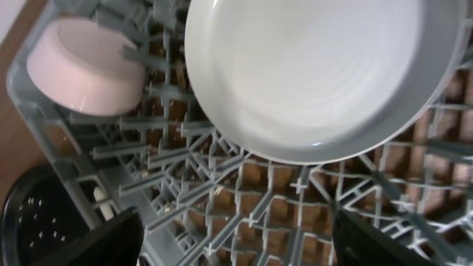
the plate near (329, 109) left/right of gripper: Right.
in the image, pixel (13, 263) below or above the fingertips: Below.
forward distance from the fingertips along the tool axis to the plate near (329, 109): 13 cm.
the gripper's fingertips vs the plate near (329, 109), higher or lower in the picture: Lower.
